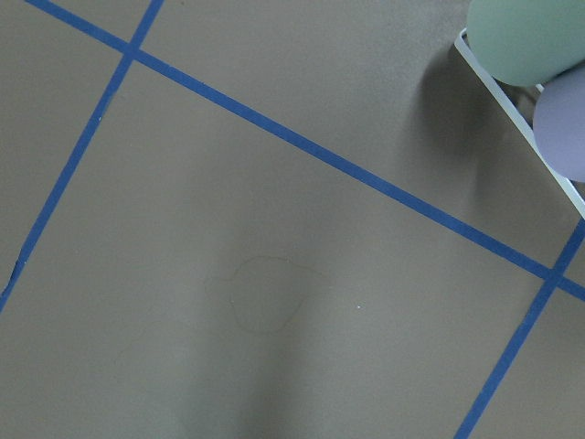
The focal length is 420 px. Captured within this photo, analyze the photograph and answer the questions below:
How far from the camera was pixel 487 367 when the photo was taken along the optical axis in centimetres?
33.9

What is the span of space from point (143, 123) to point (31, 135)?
0.335ft

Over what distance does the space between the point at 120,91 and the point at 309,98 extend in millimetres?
163

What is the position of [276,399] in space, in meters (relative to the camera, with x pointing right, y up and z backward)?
(-0.013, -0.151, -0.351)

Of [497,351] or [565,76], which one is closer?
[565,76]

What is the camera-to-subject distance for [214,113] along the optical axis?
0.357 meters

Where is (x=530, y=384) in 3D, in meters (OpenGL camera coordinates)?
(0.190, -0.133, -0.336)

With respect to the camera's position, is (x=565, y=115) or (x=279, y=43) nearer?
(x=565, y=115)

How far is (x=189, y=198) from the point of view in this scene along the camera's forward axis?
35.8 centimetres

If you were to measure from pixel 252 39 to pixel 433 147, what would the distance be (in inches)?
6.92

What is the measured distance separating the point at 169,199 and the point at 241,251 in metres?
0.076

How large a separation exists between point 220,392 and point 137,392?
7.2 centimetres

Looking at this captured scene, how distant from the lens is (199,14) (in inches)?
14.14

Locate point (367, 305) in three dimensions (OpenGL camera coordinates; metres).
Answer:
(0.062, -0.072, -0.347)

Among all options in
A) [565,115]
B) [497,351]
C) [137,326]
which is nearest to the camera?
[565,115]

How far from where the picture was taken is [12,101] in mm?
370

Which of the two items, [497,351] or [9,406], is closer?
[497,351]

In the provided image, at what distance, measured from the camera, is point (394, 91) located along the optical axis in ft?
1.137

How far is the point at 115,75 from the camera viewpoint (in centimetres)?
36.4

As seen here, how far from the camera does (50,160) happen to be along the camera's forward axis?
36.7 centimetres

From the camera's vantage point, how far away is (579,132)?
0.248 meters

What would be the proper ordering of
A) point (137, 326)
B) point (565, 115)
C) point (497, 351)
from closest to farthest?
point (565, 115)
point (497, 351)
point (137, 326)

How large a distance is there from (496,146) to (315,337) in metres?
0.214
